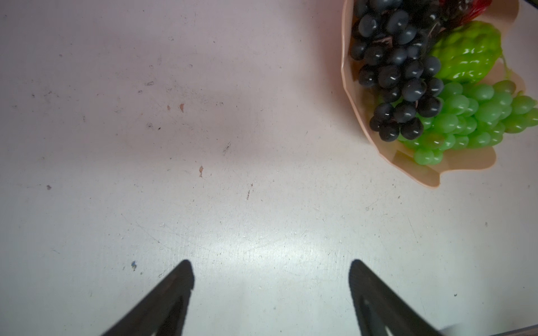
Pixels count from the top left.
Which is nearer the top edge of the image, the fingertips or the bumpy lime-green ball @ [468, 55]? the bumpy lime-green ball @ [468, 55]
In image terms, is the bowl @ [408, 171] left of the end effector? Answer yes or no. no
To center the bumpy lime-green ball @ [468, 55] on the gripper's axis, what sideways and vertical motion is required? 20.7 cm right, 9.6 cm up
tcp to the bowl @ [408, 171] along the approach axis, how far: 10.8 cm
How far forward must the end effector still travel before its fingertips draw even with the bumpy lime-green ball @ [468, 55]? 15.6 cm
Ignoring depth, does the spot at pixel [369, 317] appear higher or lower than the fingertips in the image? lower
